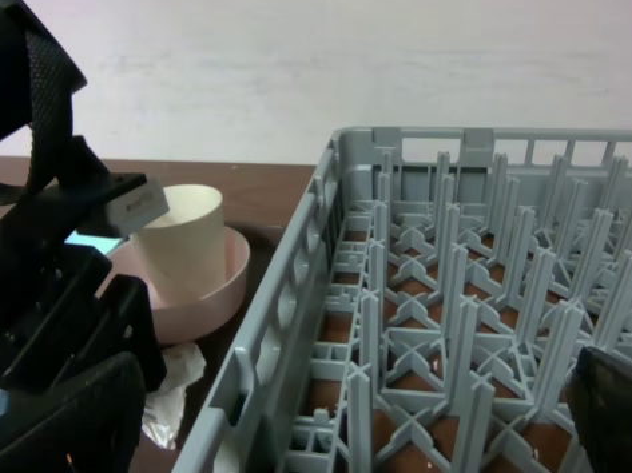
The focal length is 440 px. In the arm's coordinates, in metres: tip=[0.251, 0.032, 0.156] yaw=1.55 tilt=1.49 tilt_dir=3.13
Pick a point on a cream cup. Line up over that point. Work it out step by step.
Cream cup: pixel (182, 233)
Spot straight below the gripper: below the image
Gap right in the image ≈ -0.122 m
Gap up in the image ≈ 0.198 m
Image right, in the arm's axes = (cos(yaw), sin(yaw)) = (cos(1.55), sin(1.55)) = (0.021, 1.000)
Image up, in the arm's axes = (-sin(yaw), cos(yaw)) = (-1.000, 0.021)
Move = gap right × image right + gap up × image up = -0.122 × (0.021, 1.000) + 0.198 × (-1.000, 0.021) = (-0.201, -0.118) m
Target = tip + move = (0.251, 0.032) + (-0.201, -0.118) = (0.050, -0.086) m
Distance to move = √((-0.201)² + (-0.118)²) = 0.233 m
Lined up to begin with (within 0.02 m)? 0.233 ≥ 0.02, so no
